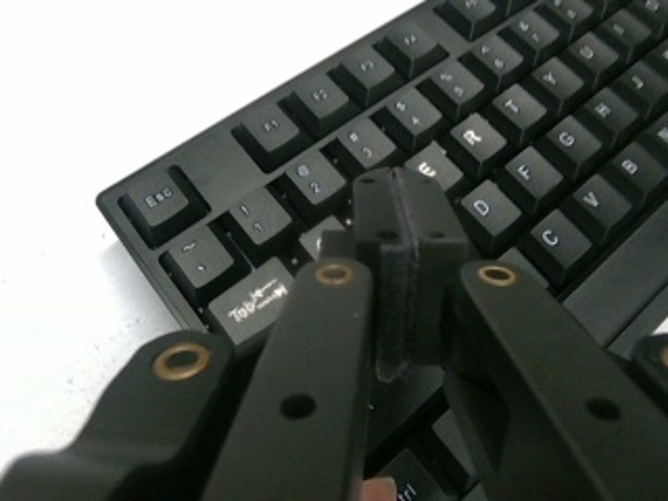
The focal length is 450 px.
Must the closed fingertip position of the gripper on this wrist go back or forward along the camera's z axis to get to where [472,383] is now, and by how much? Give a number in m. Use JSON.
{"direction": "back", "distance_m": 0.033}

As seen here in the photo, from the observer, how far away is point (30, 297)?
0.137 m

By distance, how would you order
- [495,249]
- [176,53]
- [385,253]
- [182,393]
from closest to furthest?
[182,393] < [385,253] < [495,249] < [176,53]

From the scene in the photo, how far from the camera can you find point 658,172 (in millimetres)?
131

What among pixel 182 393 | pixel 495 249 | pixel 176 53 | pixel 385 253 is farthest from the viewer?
pixel 176 53

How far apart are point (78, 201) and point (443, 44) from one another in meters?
0.130

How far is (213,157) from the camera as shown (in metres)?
0.134

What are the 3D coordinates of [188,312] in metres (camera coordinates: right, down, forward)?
(-0.037, 0.016, 0.118)

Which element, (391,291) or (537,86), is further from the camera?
(537,86)

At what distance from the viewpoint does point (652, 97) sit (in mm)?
141

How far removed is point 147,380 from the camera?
0.199 feet

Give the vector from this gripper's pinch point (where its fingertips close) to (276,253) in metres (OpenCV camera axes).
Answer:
(-0.026, 0.005, 0.017)

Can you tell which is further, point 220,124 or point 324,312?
point 220,124

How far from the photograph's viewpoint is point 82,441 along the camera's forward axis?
0.052 metres

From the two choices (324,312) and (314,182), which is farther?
(314,182)

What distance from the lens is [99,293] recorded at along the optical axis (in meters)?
0.138

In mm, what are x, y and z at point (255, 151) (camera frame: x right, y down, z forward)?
(-23, -29, 135)

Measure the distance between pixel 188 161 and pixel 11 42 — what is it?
0.325ft

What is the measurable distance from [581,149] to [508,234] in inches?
1.49

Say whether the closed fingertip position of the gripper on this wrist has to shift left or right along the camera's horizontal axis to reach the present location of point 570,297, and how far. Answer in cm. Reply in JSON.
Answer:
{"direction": "right", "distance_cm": 5.3}

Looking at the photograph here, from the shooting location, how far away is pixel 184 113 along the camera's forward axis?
0.526 feet

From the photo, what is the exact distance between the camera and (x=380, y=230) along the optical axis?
84 millimetres

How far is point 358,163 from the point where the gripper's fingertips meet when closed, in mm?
31

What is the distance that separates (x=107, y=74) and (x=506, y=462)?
17.5 centimetres

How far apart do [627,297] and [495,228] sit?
40mm

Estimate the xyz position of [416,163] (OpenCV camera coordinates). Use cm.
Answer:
(2.4, -2.5, 13.0)

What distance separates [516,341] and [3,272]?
0.146 metres
